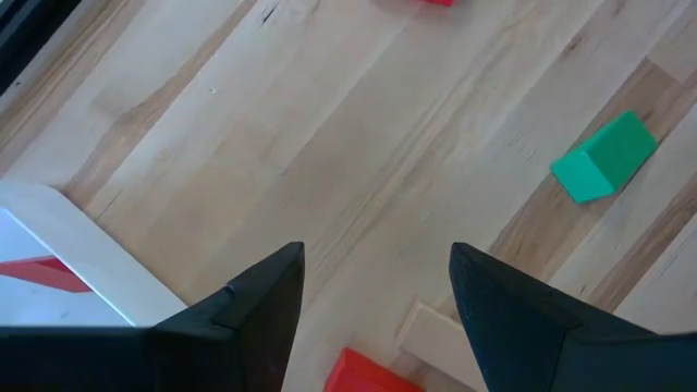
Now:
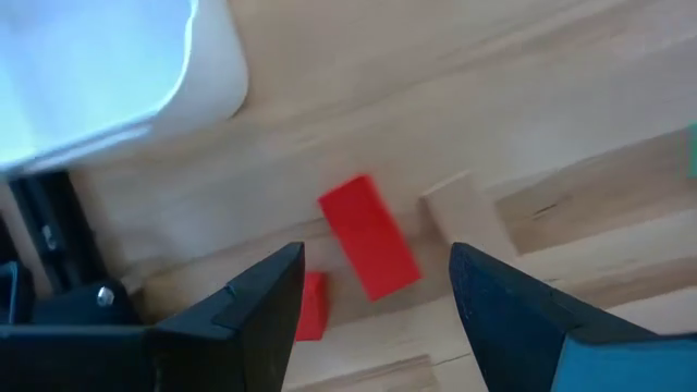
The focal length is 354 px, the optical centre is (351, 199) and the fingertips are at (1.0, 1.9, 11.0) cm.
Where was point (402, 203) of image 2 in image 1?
[387, 355]
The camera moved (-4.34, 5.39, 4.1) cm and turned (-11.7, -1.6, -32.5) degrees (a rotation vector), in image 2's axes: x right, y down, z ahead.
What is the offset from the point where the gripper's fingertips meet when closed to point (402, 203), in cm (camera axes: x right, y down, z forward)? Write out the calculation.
In image 1: (387, 355)
Lens distortion: small
Corrected for the turn = (387, 355) rotated by (11.7, 1.6, 32.5) degrees = (329, 276)
Shift in x = 329 - 402 = -73 px
Pixels from centre = 329 - 351 = -22 px
Depth = (focal length * move right - pixels from centre * move ahead) / shift = (354 * (-4.34) - (-22) * 4.1) / (-73) = (-1536.36 - (-90.2)) / (-73) = -1446.16 / (-73) = 19.8 cm
Right of the camera = (x - centre x) * depth / focal length = (402 - 351) * 19.8 / 354 = 2.9 cm
Down from the camera = (y - centre y) * depth / focal length = (203 - 199) * 19.8 / 354 = 0.2 cm
From the fingertips = (right, down, depth) - fingertips = (2.9, 0.2, 19.8) - (1.0, 1.9, 11.0) = (1.9, -1.7, 8.8) cm
If I closed now, would that point be between the fingertips? no
